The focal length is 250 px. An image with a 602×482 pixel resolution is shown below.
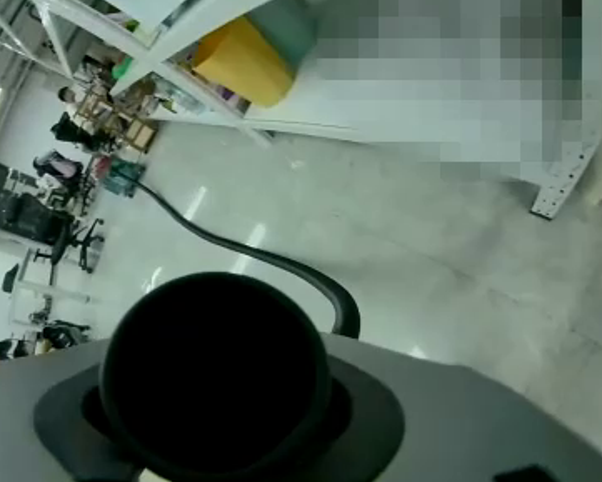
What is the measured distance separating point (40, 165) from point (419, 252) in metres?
4.774

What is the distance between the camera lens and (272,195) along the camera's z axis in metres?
0.973

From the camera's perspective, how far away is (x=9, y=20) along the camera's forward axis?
44.4 cm

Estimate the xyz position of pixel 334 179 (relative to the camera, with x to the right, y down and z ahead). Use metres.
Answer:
(0.114, -0.198, 0.833)

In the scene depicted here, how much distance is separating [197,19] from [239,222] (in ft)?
2.602

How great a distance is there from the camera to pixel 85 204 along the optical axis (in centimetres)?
343.0

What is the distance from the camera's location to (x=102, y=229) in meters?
2.349

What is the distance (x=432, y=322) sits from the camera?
0.597 m

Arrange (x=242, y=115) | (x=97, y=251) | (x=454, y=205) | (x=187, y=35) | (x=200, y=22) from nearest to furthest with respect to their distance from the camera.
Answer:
1. (x=200, y=22)
2. (x=187, y=35)
3. (x=454, y=205)
4. (x=242, y=115)
5. (x=97, y=251)

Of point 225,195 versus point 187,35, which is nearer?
point 187,35

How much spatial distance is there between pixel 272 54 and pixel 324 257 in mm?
642

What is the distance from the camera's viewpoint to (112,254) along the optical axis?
6.196ft

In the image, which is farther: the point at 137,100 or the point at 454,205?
the point at 137,100

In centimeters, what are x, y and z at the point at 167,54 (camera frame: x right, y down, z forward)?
(-34.2, -52.4, 51.6)

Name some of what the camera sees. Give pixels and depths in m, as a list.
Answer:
- hose [267, 259]: 0.838 m

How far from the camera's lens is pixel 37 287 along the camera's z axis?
1562mm

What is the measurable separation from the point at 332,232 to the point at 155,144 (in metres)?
2.058

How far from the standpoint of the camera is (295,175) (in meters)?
0.929
